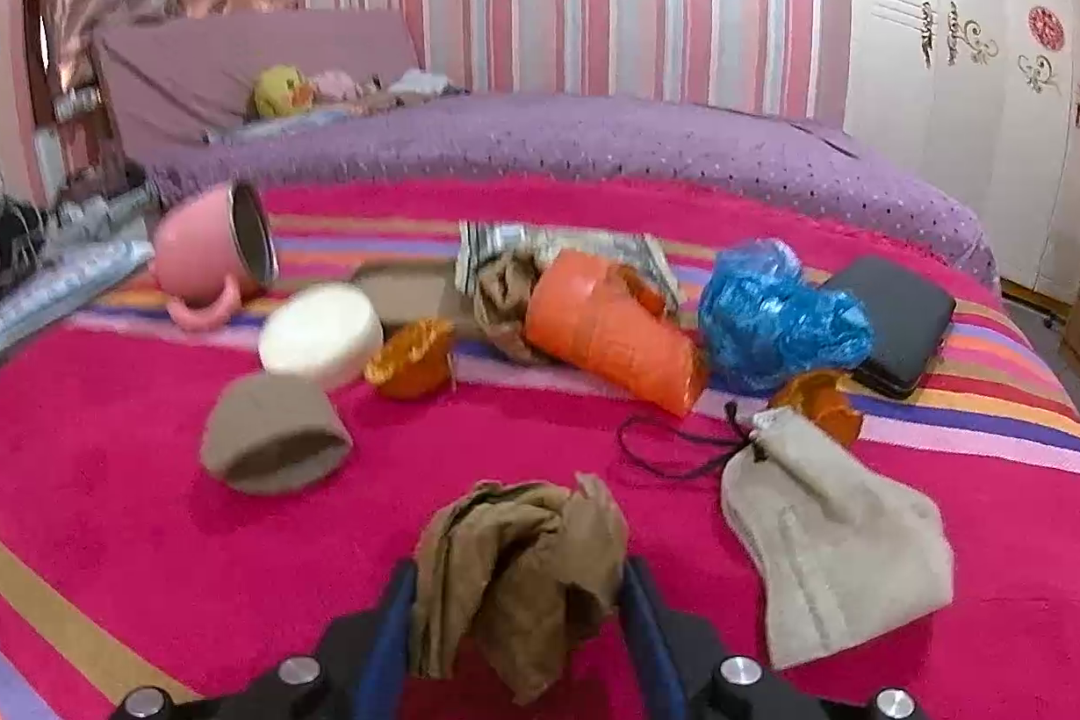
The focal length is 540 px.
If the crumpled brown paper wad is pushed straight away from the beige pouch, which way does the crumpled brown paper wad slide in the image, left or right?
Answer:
Left.
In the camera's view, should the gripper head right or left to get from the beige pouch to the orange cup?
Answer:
Left.
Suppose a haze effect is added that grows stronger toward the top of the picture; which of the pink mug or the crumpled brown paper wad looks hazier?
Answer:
The pink mug.
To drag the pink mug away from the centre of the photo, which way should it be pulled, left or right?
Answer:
Left.
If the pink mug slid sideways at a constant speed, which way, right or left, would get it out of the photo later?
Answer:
Right.
